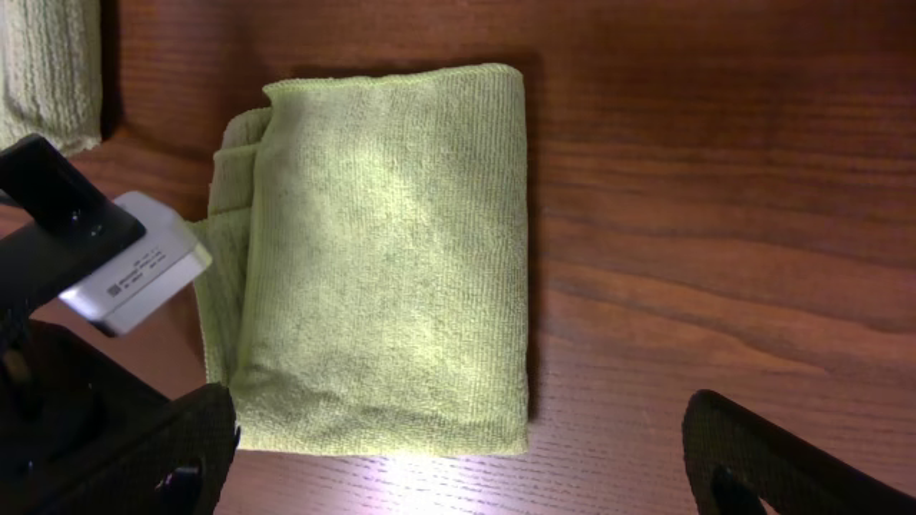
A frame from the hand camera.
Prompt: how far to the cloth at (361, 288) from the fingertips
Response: 0.120 metres, roughly.

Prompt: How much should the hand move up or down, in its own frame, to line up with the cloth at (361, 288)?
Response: You'd move 0.028 metres down.

